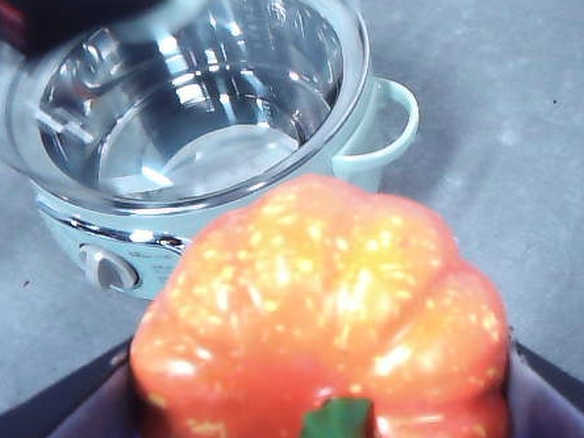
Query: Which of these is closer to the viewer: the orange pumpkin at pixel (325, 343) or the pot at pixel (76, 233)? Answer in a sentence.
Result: The nearer one is the orange pumpkin.
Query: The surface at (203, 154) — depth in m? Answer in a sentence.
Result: The surface at (203, 154) sits about 0.523 meters away.
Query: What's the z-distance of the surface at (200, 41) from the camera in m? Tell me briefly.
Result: Roughly 0.496 meters from the viewpoint.
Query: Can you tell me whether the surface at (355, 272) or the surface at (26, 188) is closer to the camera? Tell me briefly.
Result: the surface at (355, 272)
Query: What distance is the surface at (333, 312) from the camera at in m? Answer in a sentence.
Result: I'd say 0.100 meters.
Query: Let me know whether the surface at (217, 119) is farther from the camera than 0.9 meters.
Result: No
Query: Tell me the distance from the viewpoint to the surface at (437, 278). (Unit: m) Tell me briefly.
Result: Looks like 0.106 meters.
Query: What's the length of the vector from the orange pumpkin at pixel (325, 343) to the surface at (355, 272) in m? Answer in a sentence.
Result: It's about 0.013 meters.
